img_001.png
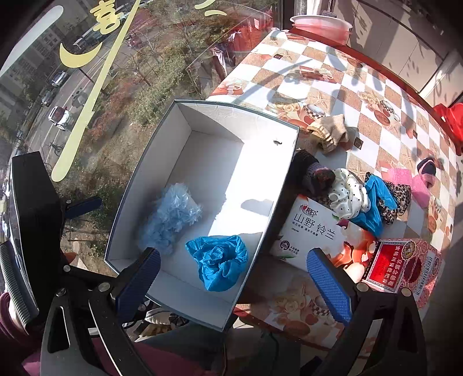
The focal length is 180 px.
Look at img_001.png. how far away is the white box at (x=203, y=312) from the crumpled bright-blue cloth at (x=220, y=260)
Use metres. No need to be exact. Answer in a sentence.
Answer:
As the crow flies, the crumpled bright-blue cloth at (x=220, y=260) to the white box at (x=203, y=312) is 0.08 metres.
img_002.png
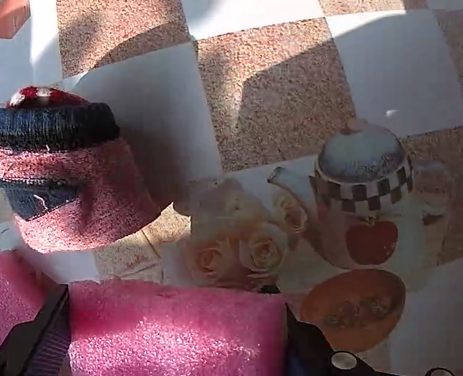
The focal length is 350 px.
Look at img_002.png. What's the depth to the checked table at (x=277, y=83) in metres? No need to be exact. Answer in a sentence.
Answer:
From the look of it, the checked table at (x=277, y=83) is 0.15 metres from the camera.
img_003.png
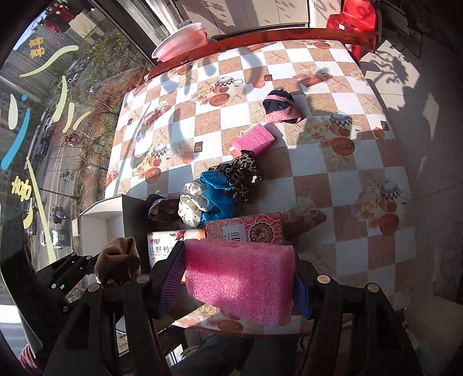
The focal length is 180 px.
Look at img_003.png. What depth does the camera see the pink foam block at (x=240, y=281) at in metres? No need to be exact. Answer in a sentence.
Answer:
The range from the camera to the pink foam block at (x=240, y=281) is 0.09 metres.
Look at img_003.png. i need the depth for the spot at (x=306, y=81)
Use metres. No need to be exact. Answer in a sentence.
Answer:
Measured from the camera, the spot at (x=306, y=81) is 0.33 metres away.
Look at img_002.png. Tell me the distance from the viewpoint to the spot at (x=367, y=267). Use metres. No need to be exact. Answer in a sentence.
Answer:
The distance between the camera and the spot at (x=367, y=267) comes out to 0.15 metres.
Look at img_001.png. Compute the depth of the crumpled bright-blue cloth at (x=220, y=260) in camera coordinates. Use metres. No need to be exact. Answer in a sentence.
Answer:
Measured from the camera, the crumpled bright-blue cloth at (x=220, y=260) is 0.25 metres away.
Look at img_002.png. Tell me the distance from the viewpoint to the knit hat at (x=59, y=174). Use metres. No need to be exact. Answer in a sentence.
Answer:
From the lens, the knit hat at (x=59, y=174) is about 0.11 metres away.
